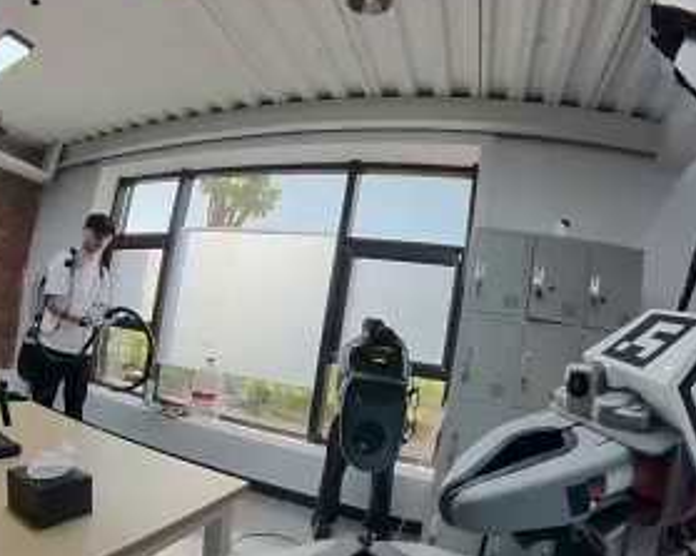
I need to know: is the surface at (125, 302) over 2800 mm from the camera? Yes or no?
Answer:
Yes
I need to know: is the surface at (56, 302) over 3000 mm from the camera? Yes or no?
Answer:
No
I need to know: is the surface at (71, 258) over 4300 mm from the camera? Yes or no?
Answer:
No
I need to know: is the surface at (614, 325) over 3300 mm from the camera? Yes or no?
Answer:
No
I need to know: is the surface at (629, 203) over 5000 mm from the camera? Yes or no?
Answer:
No
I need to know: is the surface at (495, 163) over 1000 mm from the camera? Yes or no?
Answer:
Yes
